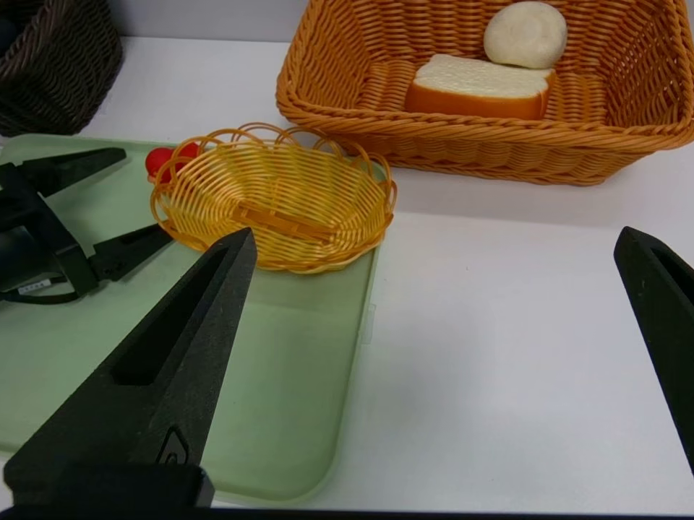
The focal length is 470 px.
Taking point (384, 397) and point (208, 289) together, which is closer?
point (208, 289)

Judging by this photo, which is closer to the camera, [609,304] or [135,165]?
[609,304]

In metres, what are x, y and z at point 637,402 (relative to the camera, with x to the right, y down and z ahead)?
(0.187, 0.092, 0.282)

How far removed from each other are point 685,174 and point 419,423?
301 mm

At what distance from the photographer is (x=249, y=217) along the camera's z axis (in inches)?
14.96

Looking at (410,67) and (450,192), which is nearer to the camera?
(450,192)

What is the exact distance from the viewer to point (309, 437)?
30.6 cm

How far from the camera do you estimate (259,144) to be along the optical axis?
0.38 m

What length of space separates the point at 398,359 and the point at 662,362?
0.796 feet

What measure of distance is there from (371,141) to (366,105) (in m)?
0.09

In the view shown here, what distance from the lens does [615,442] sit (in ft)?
0.90

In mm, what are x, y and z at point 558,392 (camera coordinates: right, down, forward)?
(139, 87, 294)

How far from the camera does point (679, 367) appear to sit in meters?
0.08

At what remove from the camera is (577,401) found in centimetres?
28.9

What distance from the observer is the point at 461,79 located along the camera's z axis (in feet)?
1.15

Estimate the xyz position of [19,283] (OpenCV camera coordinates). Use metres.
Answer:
(-0.225, 0.016, 0.346)

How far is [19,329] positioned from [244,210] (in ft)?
0.63

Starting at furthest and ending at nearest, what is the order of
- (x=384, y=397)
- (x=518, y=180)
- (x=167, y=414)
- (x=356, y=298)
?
1. (x=518, y=180)
2. (x=356, y=298)
3. (x=384, y=397)
4. (x=167, y=414)

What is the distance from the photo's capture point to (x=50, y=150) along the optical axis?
1.546ft

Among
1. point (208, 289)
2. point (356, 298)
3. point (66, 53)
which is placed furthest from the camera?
point (66, 53)

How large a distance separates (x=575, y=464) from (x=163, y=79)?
512 millimetres

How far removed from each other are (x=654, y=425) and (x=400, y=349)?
0.17 metres

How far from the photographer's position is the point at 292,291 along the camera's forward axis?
0.36 metres
